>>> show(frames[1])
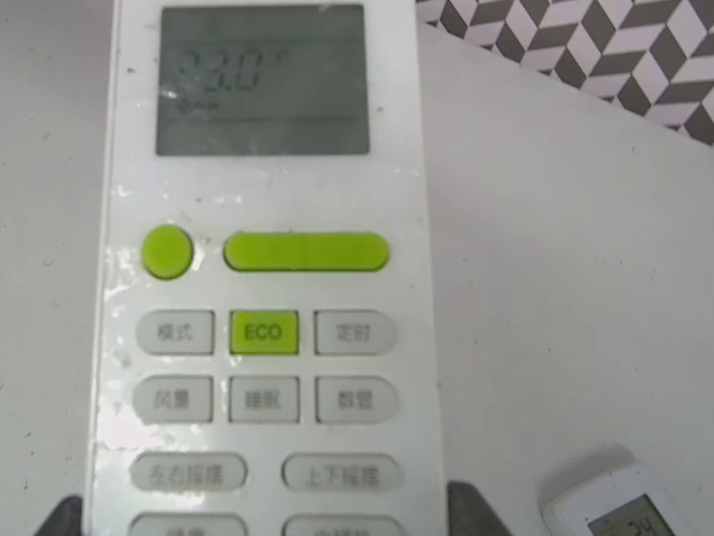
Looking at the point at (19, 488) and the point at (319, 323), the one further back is the point at (19, 488).
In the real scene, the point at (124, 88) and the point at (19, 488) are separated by 21 centimetres, point to point.
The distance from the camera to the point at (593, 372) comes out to 34 centimetres.
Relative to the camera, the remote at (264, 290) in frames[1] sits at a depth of 9 centimetres.
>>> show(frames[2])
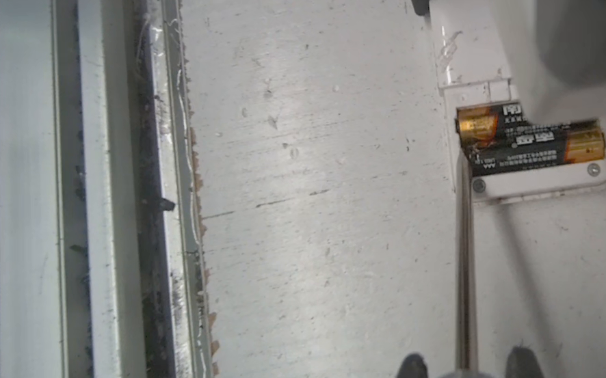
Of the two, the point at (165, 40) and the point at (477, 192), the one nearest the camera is the point at (477, 192).
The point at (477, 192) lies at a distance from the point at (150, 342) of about 11 centimetres.
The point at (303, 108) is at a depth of 17 centimetres.
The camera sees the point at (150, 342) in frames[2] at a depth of 18 centimetres.
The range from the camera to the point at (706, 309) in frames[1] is 39 centimetres.
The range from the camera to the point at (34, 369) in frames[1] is 26 centimetres.
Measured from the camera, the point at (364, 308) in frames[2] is 15 centimetres away.
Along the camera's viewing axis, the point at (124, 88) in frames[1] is 9 centimetres out.
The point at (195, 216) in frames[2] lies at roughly 18 centimetres from the camera.
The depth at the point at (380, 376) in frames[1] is 9 centimetres.
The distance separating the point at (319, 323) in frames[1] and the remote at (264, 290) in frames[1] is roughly 1 centimetre.
